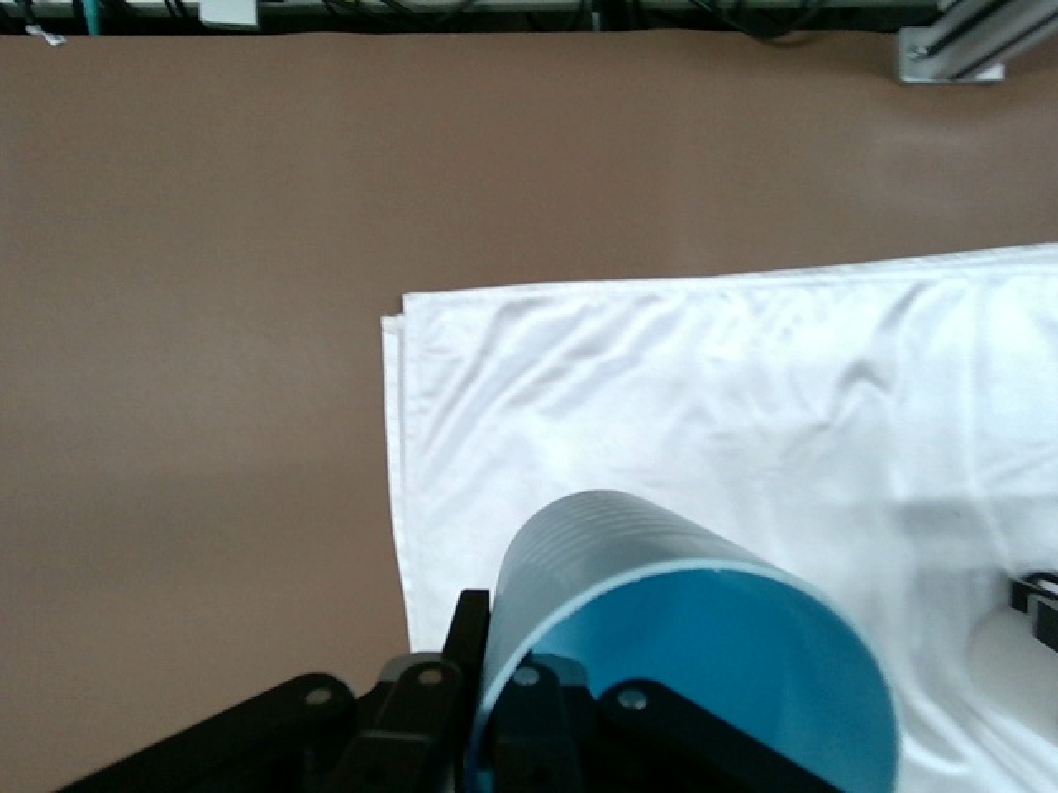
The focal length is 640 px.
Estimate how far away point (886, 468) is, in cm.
50.3
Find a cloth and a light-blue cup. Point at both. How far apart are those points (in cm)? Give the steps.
Cloth: pixel (853, 420), depth ≈ 49.9 cm
Light-blue cup: pixel (820, 701), depth ≈ 14.9 cm
Gap across the image ≈ 19.2 cm
Depth gap = 49.9 - 14.9 = 35.0 cm
Distance = √(gap across the image² + depth gap²) = √(19.2² + 35.0²) = 39.9 cm
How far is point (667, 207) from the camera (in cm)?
48.4
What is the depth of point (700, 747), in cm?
9.7
